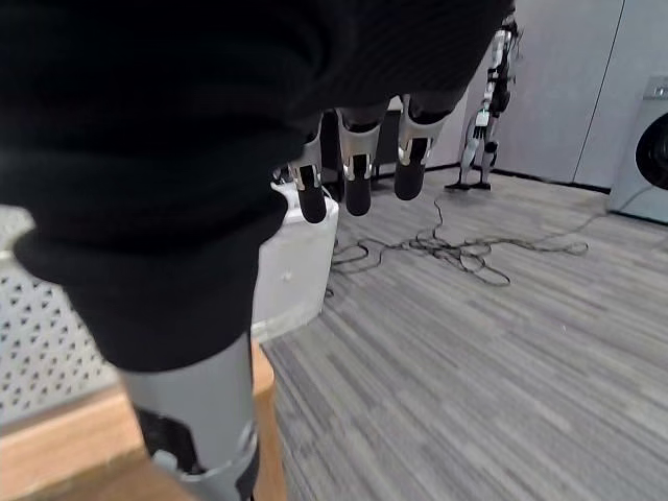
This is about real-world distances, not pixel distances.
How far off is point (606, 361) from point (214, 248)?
1.14 meters

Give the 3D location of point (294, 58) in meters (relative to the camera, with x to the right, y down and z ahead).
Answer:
(-0.004, -0.033, 0.052)

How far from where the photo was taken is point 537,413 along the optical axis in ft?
2.44

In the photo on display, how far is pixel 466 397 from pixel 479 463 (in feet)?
0.54

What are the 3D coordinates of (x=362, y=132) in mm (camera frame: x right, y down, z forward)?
(20, -61, 151)

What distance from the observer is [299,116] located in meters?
0.06

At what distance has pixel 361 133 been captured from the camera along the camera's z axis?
15.1cm

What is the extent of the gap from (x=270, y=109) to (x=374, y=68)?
0.02 metres

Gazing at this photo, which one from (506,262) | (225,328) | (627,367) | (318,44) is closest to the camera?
(318,44)

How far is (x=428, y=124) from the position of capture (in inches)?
5.15

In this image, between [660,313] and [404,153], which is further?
[660,313]

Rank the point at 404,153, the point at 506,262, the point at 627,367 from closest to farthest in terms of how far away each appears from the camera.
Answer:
the point at 404,153 → the point at 627,367 → the point at 506,262

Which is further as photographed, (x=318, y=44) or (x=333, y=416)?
(x=333, y=416)

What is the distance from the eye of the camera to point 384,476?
0.63m

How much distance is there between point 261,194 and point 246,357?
0.145 feet

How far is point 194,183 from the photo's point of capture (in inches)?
2.05

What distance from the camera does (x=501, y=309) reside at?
0.99 m

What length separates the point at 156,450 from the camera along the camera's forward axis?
0.280 feet

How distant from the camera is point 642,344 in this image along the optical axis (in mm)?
897

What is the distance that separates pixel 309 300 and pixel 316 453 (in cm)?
40.0

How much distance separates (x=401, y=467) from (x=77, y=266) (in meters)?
0.73

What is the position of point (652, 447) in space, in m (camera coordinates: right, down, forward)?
(0.680, 0.368, 0.654)
